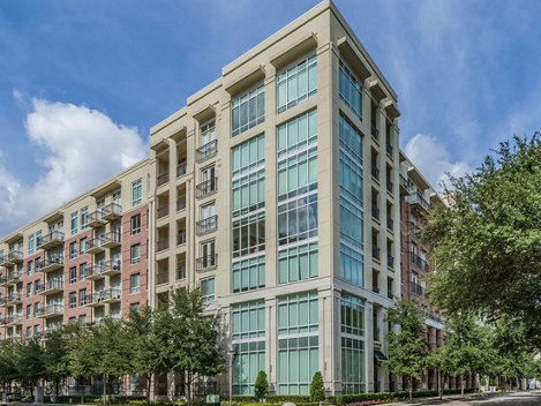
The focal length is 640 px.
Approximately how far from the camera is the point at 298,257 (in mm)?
42291

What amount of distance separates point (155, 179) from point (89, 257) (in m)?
15.1

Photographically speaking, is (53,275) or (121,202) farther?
(53,275)

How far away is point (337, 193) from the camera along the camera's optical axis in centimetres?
4183

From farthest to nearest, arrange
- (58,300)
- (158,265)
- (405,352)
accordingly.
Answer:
1. (58,300)
2. (158,265)
3. (405,352)

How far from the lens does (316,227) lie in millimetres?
41608

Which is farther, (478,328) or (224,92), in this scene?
(478,328)

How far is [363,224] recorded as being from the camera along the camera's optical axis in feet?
155

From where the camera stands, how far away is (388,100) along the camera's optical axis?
5342 cm

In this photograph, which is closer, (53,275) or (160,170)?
(160,170)

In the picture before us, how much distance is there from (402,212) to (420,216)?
16.1ft

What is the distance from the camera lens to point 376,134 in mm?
51423

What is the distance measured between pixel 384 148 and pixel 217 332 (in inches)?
802

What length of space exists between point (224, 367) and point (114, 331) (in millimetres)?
11034

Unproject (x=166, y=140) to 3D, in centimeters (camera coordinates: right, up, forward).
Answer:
(-911, 552, 5597)

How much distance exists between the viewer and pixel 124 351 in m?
47.0

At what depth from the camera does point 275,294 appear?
42.9 metres

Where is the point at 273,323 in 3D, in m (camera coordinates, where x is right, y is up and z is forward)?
(0.23, -8.02, 42.57)

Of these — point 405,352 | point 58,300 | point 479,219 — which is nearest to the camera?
point 479,219

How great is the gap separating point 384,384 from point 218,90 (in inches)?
1033

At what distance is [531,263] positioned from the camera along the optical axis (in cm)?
2452

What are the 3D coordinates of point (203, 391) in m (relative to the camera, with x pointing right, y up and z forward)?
(-5.00, -14.10, 47.79)

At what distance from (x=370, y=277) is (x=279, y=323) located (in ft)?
28.3
